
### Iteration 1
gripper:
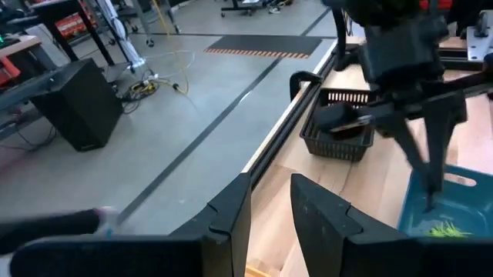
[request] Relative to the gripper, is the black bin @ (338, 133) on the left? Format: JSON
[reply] {"estimate": false}
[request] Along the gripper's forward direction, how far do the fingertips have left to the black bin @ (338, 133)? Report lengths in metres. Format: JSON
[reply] {"estimate_m": 0.183}

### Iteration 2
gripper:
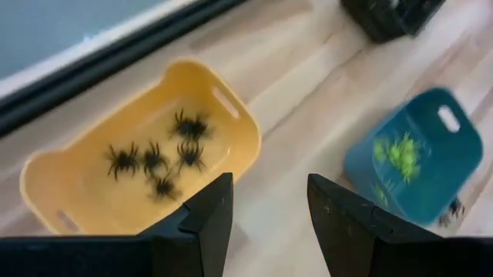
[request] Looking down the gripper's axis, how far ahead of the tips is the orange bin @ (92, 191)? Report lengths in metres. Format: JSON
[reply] {"estimate_m": 0.081}
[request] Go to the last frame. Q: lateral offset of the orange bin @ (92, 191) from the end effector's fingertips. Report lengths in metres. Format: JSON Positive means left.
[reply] {"left_m": 0.140}
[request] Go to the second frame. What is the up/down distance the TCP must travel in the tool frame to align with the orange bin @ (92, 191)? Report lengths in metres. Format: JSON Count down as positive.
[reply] {"down_m": 0.055}
